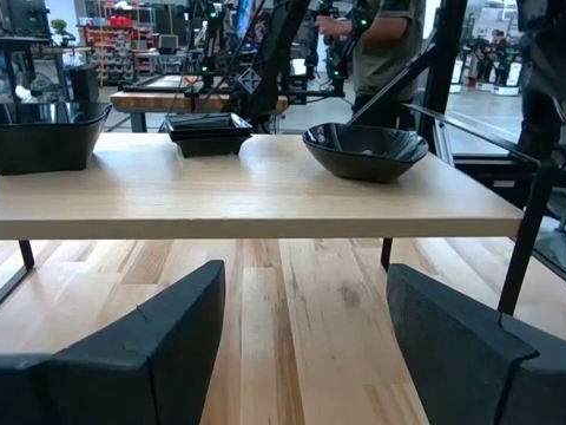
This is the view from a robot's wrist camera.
Going by depth from the camera, is the point at 237,276 the nearer one relative to the point at 262,393? Return a boolean.
False
Quick one: how much further out is the point at 60,302 than the point at 447,218 (millimeters)?
Taking the point at 447,218 as the reference, the point at 60,302 is farther away by 155 mm.
Am I right that the point at 34,224 is closer to the camera than the point at 469,368, or not? Return a boolean.
False
How much distance separates the camera from the point at 471,291 (millimeters)?
Seen from the camera, the point at 471,291 lies at a depth of 396 mm.
distance the point at 447,218 and the point at 469,368
In millimeters, please.
The point at 447,218 and the point at 469,368 sit about 167 mm from each other.
In three-dimensional space, how far apart are the point at 262,393 and the point at 237,276 (millimeters)?
The point at 237,276 lies at a distance from the point at 262,393 of about 158 mm.
